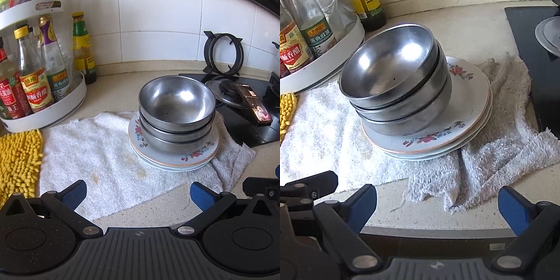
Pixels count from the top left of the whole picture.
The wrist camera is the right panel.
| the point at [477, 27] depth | 48.2 centimetres. |
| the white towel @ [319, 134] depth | 38.5 centimetres. |
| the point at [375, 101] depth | 22.6 centimetres. |
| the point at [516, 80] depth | 33.4 centimetres. |
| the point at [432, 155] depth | 27.4 centimetres. |
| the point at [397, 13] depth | 62.0 centimetres. |
